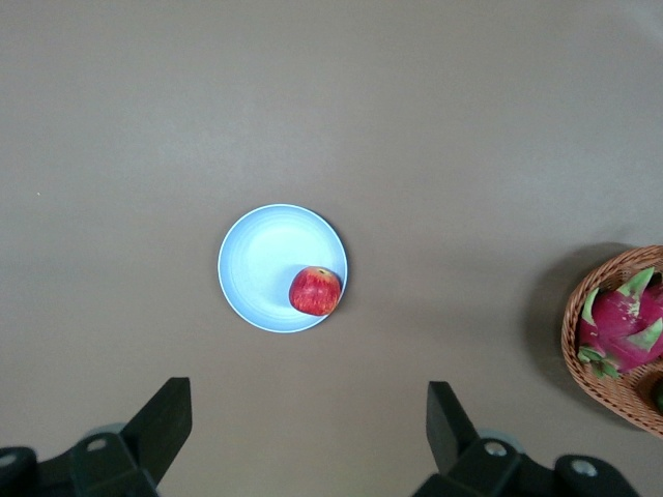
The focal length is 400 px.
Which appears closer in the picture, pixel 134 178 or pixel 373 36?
pixel 373 36

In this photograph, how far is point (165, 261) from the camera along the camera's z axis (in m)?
0.648

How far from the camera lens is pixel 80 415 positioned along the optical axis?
694mm

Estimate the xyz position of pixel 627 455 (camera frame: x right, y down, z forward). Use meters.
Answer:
(0.472, 0.326, 0.643)

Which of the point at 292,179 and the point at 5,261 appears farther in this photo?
the point at 5,261

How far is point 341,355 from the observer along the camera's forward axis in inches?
25.60

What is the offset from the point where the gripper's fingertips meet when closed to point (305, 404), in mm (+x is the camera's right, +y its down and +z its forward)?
(-39, 189, 501)

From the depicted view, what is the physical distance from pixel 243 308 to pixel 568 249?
0.507m

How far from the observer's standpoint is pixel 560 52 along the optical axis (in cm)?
57.2

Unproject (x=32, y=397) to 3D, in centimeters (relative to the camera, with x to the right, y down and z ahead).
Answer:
(-52.7, 25.2, 69.5)

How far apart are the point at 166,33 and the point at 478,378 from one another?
721mm

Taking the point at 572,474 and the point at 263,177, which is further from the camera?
the point at 263,177

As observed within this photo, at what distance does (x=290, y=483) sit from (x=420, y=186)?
0.543 m

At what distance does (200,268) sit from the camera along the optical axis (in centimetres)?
64.6

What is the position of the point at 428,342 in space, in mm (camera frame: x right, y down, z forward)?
(149, 142, 639)

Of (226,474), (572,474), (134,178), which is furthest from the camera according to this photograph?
(226,474)

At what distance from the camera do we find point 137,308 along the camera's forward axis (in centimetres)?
66.2

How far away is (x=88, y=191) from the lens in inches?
25.20

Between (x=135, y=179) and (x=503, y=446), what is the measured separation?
662 millimetres

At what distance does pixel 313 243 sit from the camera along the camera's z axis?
621 millimetres

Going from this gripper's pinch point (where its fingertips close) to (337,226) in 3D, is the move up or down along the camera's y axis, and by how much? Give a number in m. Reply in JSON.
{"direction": "up", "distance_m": 0.104}

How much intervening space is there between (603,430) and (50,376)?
0.928 m

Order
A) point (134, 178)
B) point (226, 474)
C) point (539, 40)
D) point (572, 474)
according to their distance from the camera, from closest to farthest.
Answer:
1. point (572, 474)
2. point (539, 40)
3. point (134, 178)
4. point (226, 474)

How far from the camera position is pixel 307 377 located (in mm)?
659

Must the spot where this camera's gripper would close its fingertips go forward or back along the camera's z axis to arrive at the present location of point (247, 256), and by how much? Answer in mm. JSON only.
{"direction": "forward", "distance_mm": 465}

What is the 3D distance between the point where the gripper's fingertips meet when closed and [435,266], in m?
0.489

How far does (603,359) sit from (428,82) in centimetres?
45.5
